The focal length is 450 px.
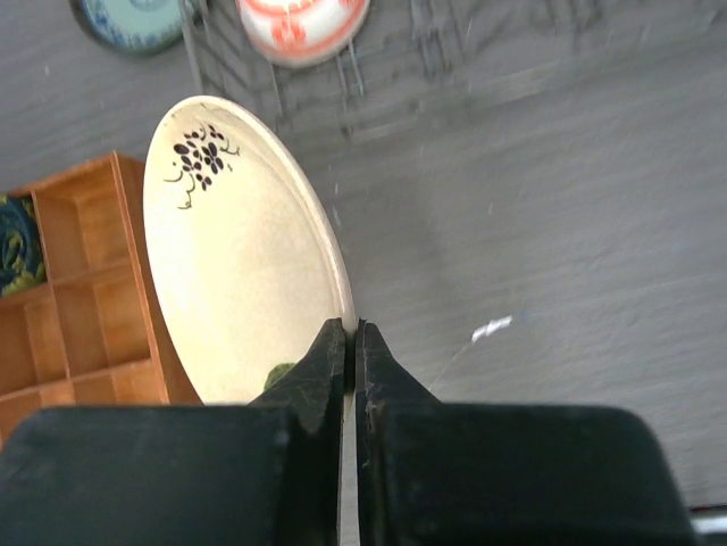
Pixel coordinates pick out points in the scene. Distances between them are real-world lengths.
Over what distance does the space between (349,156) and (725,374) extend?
31.9 centimetres

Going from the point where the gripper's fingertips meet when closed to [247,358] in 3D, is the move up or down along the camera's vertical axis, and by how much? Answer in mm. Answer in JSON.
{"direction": "down", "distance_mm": 20}

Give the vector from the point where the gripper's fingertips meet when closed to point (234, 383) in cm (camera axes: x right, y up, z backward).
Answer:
(-5.7, -3.3, -6.5)

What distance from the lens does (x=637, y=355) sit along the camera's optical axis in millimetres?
320

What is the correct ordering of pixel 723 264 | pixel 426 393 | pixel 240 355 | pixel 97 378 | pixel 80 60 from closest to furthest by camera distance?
pixel 426 393 → pixel 240 355 → pixel 723 264 → pixel 97 378 → pixel 80 60

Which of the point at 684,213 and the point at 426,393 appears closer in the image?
the point at 426,393

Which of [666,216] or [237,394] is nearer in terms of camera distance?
[237,394]

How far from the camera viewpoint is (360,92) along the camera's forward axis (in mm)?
369

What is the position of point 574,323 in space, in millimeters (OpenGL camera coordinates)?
(161, -34, -330)

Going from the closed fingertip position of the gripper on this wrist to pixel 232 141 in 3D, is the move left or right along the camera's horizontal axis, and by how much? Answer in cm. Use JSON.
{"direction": "left", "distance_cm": 4.6}

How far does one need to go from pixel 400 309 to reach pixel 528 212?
4.88 inches

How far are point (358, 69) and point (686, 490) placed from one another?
40.1 cm

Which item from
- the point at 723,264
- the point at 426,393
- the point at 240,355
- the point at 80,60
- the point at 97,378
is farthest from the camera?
the point at 80,60

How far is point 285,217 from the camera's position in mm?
170

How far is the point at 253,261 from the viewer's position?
0.192 meters

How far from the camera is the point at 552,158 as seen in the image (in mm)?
336

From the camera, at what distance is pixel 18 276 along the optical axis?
0.374 metres

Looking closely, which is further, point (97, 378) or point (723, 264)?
point (97, 378)

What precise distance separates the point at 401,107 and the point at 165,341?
270 millimetres

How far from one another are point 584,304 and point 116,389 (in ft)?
1.331

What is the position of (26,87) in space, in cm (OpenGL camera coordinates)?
(-33.4, 19.2, -44.5)

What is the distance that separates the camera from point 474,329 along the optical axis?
0.345 metres

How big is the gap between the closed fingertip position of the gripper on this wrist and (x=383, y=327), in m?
0.214

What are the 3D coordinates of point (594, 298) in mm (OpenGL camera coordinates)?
(175, -15, -327)

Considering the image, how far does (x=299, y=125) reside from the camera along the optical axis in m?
0.381

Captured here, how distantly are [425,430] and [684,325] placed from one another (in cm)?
36.2

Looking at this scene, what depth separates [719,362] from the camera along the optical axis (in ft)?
1.013
